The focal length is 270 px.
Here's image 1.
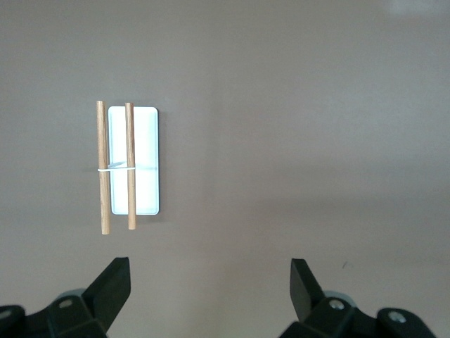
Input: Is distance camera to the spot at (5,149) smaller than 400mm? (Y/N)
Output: N
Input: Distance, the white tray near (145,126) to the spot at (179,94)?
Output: approximately 104mm
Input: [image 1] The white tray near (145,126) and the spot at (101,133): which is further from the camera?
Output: the white tray near (145,126)
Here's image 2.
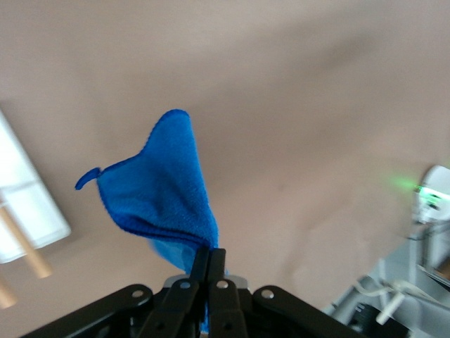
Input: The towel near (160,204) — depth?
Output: approximately 183mm
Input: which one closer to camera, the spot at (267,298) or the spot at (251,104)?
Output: the spot at (267,298)
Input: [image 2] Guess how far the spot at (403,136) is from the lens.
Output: approximately 865mm
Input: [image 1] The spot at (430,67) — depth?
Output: approximately 605mm
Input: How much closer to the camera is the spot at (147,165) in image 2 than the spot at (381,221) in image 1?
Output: 453mm
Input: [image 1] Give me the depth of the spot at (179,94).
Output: approximately 594mm
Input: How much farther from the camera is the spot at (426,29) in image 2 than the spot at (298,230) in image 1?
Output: 136mm
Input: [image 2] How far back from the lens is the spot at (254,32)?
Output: approximately 534mm
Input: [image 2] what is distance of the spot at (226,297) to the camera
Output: approximately 111mm
